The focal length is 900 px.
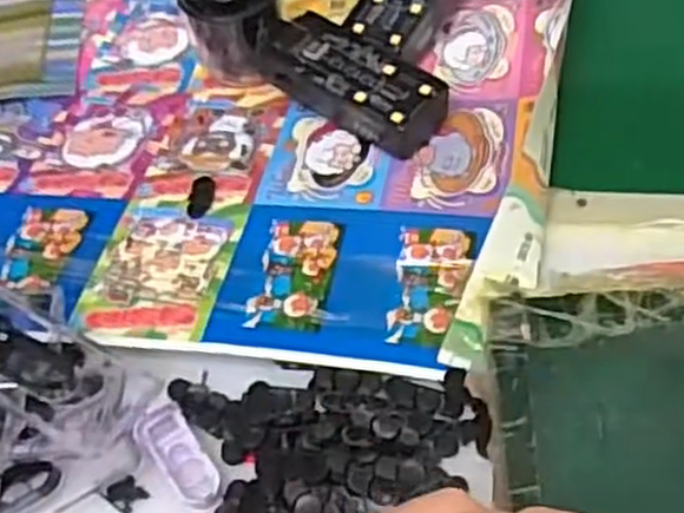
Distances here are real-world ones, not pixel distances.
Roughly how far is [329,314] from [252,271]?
4.7 cm

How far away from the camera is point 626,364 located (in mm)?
358

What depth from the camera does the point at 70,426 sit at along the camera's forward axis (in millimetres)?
397

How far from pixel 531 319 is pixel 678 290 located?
0.067 meters

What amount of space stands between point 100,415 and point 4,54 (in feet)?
0.955

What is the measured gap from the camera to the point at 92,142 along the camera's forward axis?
53.0 centimetres

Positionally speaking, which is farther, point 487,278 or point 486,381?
point 487,278

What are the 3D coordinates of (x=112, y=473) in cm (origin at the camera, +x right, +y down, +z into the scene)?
(-9.2, 8.9, 38.0)

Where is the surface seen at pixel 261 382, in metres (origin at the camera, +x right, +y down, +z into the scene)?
(-0.034, 0.056, 0.402)

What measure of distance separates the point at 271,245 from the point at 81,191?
116 mm

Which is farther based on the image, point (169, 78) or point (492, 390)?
point (169, 78)

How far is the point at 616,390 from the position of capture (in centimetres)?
35.2

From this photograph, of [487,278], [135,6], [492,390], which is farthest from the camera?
[135,6]

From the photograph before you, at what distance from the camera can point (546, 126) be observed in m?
0.454

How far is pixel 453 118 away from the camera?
50.0 centimetres

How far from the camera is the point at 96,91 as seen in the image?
562 mm

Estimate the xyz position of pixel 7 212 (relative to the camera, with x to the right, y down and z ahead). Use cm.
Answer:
(-17.1, -2.2, 49.2)

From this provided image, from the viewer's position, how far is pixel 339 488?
358 mm

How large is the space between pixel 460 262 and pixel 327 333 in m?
0.073

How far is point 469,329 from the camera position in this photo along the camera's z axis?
402 mm

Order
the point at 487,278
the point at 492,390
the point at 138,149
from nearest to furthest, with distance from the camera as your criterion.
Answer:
the point at 492,390, the point at 487,278, the point at 138,149

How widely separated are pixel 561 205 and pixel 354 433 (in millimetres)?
166
